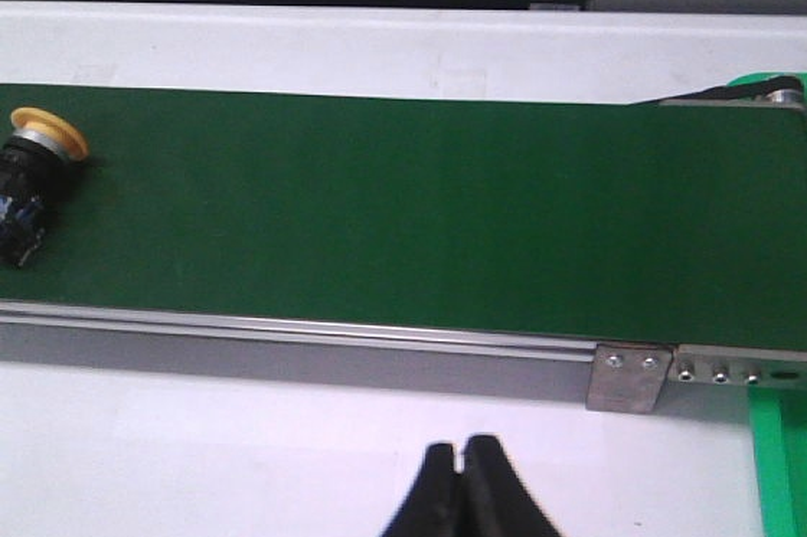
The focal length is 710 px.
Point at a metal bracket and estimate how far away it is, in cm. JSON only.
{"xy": [629, 370], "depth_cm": 32.9}
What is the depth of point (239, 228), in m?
0.358
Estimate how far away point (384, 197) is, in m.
0.363
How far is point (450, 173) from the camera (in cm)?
37.0
